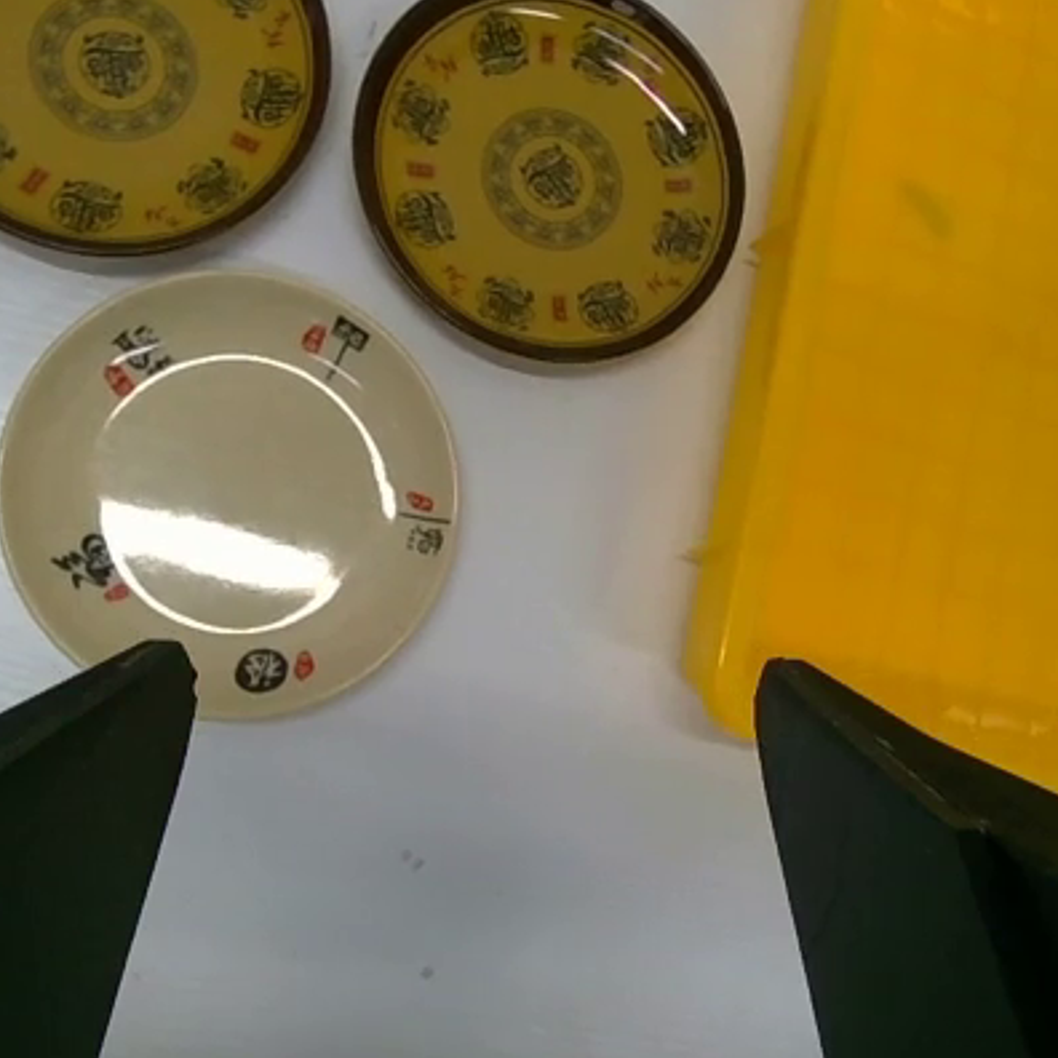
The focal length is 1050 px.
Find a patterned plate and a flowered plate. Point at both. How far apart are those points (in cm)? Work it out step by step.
Patterned plate: pixel (102, 76), depth ≈ 36.2 cm
Flowered plate: pixel (228, 466), depth ≈ 36.6 cm
Offset in the image plane ≈ 14.2 cm
Depth offset = 36.6 − 36.2 = 0.4 cm
Total distance = √(offset in the image plane² + depth offset²) = √(14.2² + 0.4²) = 14.2 cm
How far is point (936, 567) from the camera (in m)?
0.431
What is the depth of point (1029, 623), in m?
0.441
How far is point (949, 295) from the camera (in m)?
0.441
